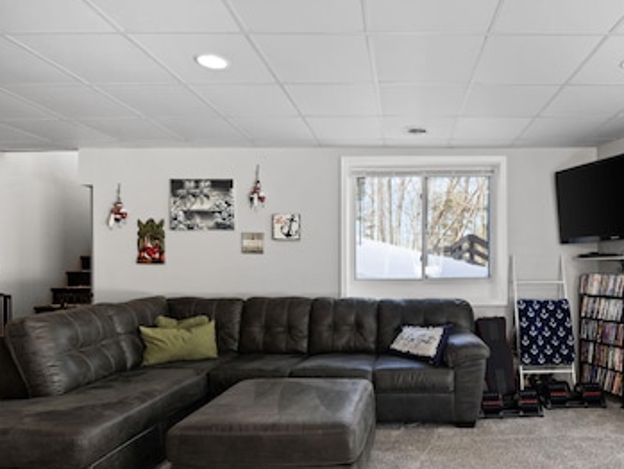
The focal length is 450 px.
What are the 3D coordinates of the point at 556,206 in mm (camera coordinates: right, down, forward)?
(2568, -297, 4308)

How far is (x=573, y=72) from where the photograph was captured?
2.61 metres

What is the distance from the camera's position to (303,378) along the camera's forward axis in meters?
3.27

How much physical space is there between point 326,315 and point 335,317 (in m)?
0.09

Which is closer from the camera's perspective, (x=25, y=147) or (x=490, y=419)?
(x=490, y=419)

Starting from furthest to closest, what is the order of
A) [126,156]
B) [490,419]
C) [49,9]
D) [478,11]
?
[126,156] → [490,419] → [49,9] → [478,11]

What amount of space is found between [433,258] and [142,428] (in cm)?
308

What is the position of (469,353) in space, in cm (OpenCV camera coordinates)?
(126, 95, 336)

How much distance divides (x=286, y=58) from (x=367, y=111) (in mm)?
1033

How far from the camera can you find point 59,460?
2464 mm

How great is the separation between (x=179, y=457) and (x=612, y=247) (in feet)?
13.6

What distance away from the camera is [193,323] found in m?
4.30

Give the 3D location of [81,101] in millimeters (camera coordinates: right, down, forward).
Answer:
(-1596, -952, 3833)

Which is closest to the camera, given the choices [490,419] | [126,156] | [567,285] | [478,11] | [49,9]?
[478,11]

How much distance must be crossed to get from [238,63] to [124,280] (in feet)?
10.2

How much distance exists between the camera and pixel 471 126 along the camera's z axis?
151 inches

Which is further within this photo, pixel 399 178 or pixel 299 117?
pixel 399 178

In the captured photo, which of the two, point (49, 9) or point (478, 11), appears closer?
point (478, 11)

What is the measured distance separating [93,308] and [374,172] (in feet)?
9.21

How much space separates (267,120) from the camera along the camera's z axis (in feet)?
13.3

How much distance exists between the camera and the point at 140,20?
250 centimetres

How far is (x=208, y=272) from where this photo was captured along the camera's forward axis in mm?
5059

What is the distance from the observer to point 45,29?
8.87 ft
